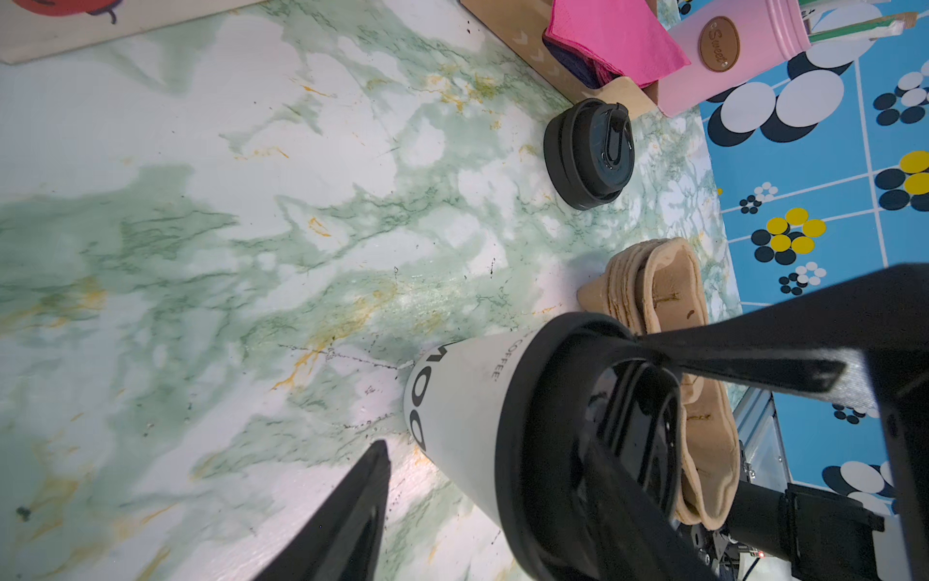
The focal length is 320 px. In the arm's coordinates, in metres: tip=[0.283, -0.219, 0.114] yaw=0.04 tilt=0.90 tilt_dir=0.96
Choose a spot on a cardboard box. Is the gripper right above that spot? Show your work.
Cardboard box: pixel (517, 21)
Going straight down, the gripper lands at: (362, 405)
Offset right in the picture ≈ 0.092 m
Offset up in the picture ≈ 0.264 m
Picture right, in the arm's axes = (cos(yaw), sin(yaw)) = (cos(0.04), sin(0.04)) = (0.999, 0.040)
Picture up, in the arm's axes = (-sin(yaw), cos(yaw)) = (-0.040, 0.999)
Move = offset right · picture right + offset up · picture up = 0.092 · (0.999, 0.040) + 0.264 · (-0.040, 0.999) = (0.081, 0.267) m
New position = tip + move = (0.283, -0.219) + (0.081, 0.267) = (0.364, 0.048) m
Length of the move = √(0.081² + 0.267²) = 0.279 m
Lined up (within 0.02 m)? 0.279 ≥ 0.02, so no
